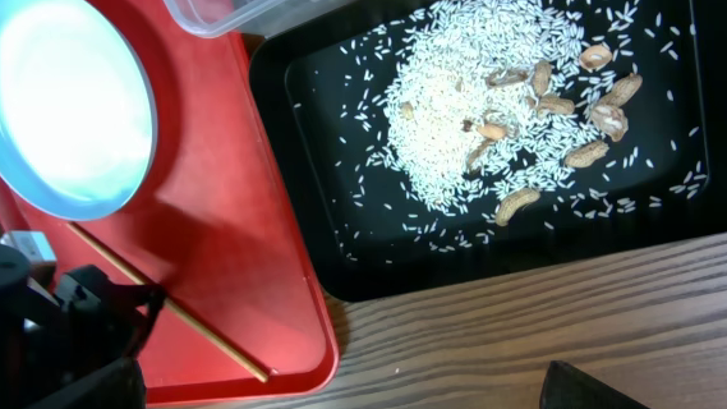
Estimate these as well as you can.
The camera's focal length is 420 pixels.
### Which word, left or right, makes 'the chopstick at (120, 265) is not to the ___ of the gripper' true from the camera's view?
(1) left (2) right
2

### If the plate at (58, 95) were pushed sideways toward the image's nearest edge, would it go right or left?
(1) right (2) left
2

